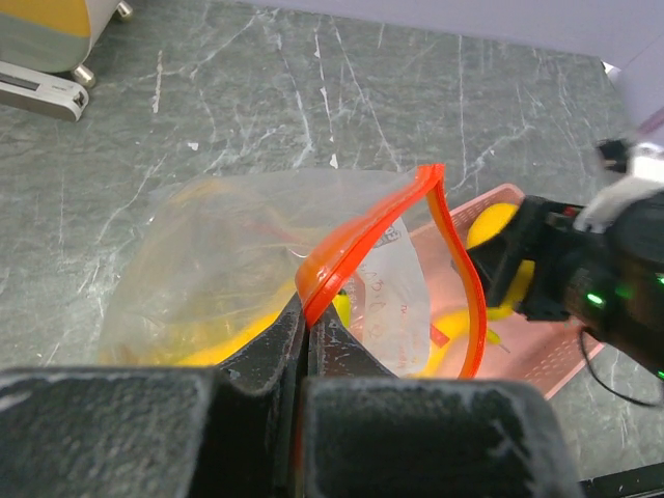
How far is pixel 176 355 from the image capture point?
14.14 inches

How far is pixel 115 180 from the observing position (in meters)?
0.451

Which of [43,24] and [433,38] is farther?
[433,38]

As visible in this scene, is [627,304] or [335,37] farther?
[335,37]

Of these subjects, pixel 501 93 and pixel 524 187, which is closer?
pixel 524 187

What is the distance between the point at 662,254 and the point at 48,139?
0.556 m

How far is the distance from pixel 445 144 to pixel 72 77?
0.495 m

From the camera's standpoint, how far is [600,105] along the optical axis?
75.2cm

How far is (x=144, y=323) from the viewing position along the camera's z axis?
385mm

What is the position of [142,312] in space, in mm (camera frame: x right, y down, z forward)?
(-182, 59, 390)

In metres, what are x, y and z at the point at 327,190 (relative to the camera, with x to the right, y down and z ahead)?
(-0.005, -0.077, 0.514)

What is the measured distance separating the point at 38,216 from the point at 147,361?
19.8 cm

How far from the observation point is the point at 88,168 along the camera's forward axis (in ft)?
1.469

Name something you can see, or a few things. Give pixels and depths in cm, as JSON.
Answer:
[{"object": "zipper", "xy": [363, 237], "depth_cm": 13.1}, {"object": "zip-top bag", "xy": [197, 249], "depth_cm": 42.7}]

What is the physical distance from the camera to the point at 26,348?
14.47 inches

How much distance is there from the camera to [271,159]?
515mm

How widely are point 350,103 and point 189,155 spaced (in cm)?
24.3

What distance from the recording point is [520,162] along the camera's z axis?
63.3 cm
